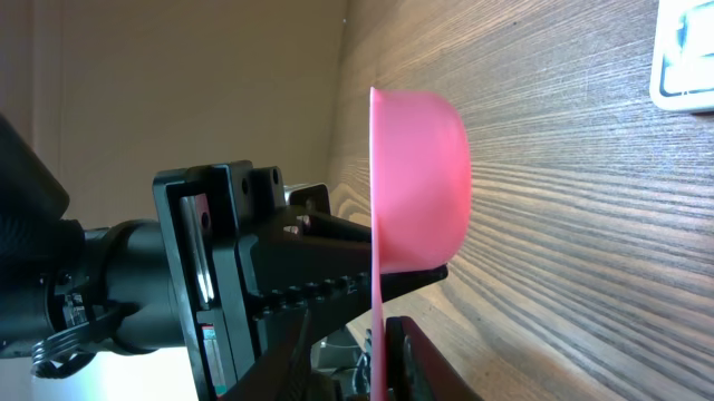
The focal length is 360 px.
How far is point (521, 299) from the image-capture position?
26.6 centimetres

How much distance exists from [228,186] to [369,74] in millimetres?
540

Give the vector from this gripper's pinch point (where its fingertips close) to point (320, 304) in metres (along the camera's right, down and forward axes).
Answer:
(-0.012, 0.004, 0.038)

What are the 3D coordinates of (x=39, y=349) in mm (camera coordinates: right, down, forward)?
(-124, 59, 141)

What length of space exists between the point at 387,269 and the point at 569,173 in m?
0.17

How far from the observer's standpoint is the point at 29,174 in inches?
5.36

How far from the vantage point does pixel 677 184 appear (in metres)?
0.18

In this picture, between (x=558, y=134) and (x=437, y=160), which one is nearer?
(x=437, y=160)

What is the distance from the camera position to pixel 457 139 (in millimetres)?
125

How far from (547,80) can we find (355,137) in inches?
17.31

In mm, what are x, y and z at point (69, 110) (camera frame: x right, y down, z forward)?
(-544, -171, 687)

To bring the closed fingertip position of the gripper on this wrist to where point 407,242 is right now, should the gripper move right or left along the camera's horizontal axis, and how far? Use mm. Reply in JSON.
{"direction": "right", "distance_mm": 18}

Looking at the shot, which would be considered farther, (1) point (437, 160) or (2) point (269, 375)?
(1) point (437, 160)

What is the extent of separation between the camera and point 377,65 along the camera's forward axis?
1.970 feet

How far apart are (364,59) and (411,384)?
0.67 metres

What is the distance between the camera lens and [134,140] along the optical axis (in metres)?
0.72

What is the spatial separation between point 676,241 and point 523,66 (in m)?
0.17

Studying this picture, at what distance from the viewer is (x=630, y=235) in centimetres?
19.7

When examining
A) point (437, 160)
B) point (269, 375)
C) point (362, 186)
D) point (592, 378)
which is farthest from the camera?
point (362, 186)

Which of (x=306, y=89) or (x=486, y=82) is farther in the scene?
(x=306, y=89)

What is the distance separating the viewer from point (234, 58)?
0.76m

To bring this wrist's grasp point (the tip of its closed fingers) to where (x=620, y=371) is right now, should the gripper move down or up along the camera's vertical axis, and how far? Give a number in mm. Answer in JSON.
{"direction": "down", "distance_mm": 59}

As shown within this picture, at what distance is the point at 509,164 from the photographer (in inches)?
11.43

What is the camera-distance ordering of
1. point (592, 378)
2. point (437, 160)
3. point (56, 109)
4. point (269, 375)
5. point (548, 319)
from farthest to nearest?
point (56, 109) → point (548, 319) → point (592, 378) → point (437, 160) → point (269, 375)

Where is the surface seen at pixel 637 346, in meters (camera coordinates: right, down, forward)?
(0.150, 0.078, 0.189)

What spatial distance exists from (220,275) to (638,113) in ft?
0.75

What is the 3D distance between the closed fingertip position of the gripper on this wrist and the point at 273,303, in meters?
0.05
